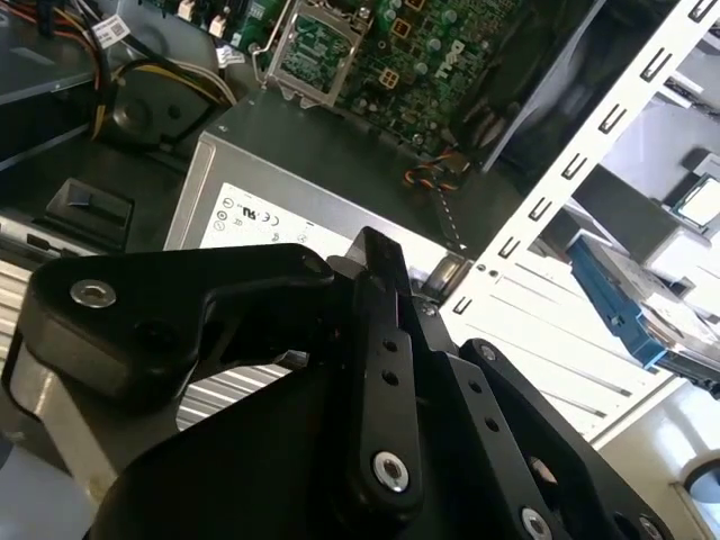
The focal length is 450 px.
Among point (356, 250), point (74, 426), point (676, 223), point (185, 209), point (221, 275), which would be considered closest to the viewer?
point (74, 426)

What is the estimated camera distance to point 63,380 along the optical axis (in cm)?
6.7

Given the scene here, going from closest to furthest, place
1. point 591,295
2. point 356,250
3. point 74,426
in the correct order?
point 74,426, point 356,250, point 591,295

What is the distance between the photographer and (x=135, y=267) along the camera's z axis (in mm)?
82

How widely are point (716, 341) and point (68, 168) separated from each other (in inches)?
17.81

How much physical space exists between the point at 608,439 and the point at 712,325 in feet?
0.611

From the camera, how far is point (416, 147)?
340mm

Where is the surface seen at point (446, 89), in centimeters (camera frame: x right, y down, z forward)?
(6.2, -12.9, 31.7)

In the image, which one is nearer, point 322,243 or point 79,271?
point 79,271

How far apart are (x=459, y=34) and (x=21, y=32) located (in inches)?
10.90

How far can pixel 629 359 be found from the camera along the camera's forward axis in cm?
47.8

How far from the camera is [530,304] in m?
0.436

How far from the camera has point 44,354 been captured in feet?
0.222

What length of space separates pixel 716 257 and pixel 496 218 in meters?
0.327

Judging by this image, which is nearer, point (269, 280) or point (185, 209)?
point (269, 280)

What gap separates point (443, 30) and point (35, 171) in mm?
268

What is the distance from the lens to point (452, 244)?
0.234m

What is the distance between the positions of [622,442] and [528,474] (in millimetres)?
2224

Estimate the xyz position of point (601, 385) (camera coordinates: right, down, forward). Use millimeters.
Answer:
(273, 131, 498)

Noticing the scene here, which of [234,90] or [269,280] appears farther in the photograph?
[234,90]

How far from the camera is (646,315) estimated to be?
0.282m

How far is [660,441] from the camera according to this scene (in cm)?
187.1

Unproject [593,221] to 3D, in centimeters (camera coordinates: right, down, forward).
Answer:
(20.1, -4.2, 37.9)
